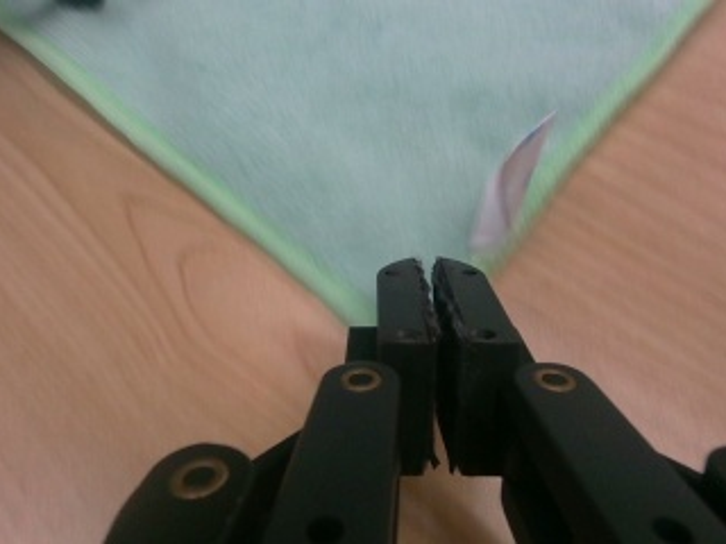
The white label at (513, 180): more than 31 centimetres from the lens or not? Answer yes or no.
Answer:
no
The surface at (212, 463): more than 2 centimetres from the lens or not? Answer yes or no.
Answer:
yes
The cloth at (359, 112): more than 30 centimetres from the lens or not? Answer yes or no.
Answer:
no
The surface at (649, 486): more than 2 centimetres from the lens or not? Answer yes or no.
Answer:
yes
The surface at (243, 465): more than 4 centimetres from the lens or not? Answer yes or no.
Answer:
yes
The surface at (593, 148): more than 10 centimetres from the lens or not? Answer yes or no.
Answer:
yes
